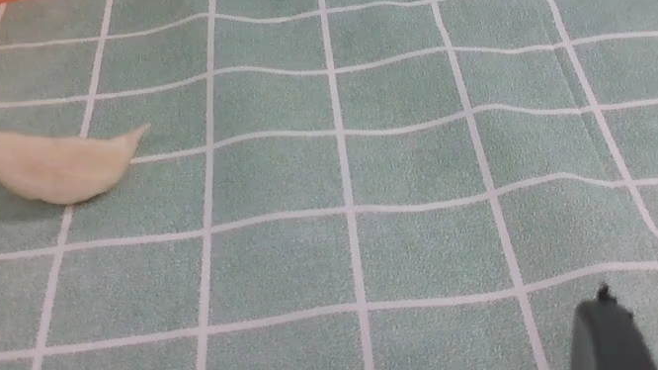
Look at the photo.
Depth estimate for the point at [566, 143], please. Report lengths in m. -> 0.314 meters
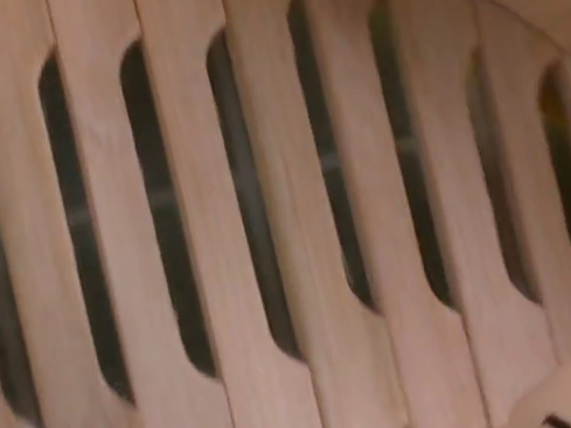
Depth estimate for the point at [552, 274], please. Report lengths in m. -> 0.193 meters
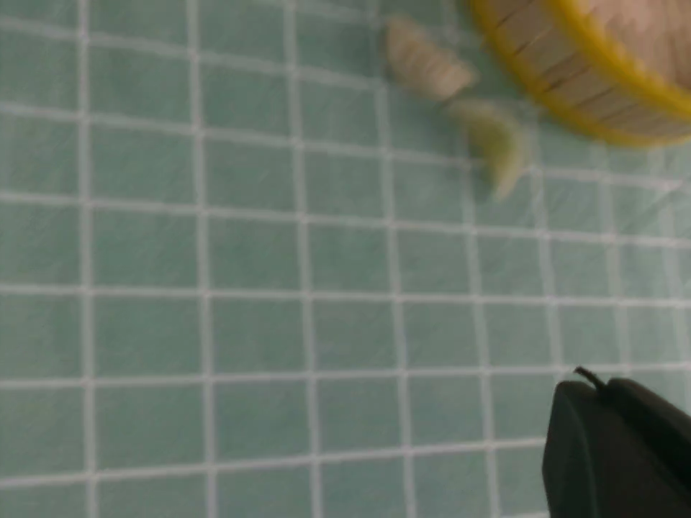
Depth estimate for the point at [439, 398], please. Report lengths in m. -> 0.347 meters
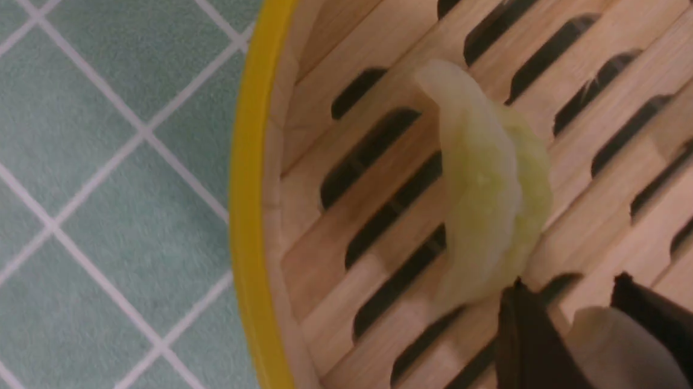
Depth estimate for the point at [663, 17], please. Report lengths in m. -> 0.150 meters
